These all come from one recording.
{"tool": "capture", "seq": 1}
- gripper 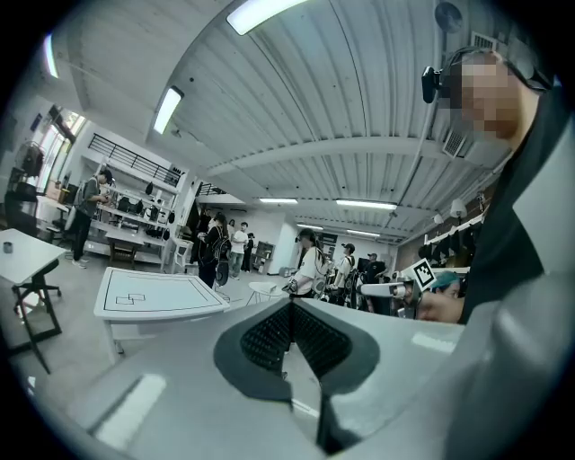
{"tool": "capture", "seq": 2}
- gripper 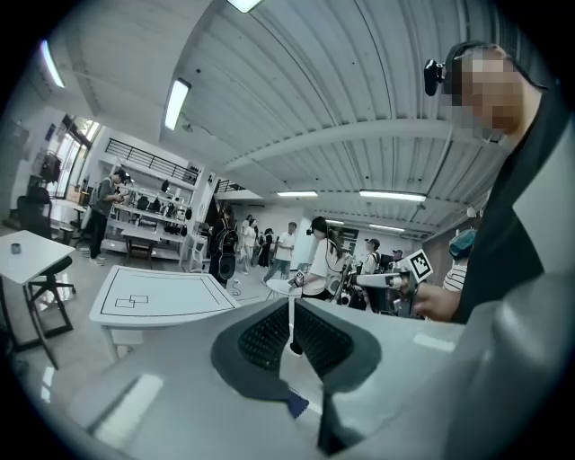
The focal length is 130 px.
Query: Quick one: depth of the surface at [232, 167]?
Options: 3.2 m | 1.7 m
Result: 3.2 m
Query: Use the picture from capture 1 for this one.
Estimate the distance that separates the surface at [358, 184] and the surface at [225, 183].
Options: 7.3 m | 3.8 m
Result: 3.8 m
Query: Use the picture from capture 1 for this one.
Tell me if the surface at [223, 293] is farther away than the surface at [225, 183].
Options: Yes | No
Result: No
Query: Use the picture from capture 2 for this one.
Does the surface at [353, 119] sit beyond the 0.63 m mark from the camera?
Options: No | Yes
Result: Yes
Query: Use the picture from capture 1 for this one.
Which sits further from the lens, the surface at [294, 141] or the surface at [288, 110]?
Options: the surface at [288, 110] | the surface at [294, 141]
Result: the surface at [294, 141]
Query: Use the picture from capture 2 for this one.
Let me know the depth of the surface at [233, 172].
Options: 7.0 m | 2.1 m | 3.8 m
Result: 3.8 m
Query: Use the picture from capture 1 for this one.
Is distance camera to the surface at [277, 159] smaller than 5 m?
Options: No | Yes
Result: Yes
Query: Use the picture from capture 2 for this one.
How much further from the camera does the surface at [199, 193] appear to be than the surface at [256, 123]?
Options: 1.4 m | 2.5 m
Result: 1.4 m
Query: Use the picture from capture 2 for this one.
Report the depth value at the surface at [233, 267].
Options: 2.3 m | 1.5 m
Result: 2.3 m
